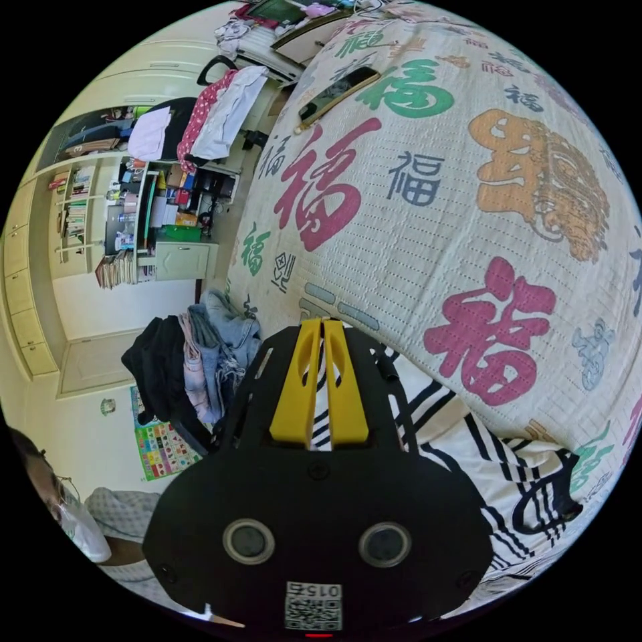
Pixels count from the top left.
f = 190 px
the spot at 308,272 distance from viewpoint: 10 inches
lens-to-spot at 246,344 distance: 14 inches
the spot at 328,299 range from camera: 9 inches
